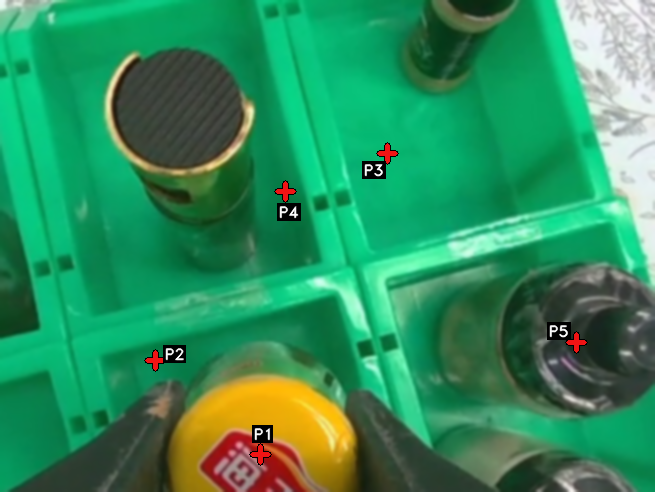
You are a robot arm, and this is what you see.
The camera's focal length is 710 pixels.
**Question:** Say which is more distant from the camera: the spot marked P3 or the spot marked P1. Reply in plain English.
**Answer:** The spot marked P3, by depth.

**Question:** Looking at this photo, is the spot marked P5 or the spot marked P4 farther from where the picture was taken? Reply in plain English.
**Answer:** The spot marked P4, it's more distant.

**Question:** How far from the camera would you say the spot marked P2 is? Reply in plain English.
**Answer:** I'd say 0.354 m.

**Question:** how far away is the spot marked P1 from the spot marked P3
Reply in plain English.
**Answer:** approx 0.300 m

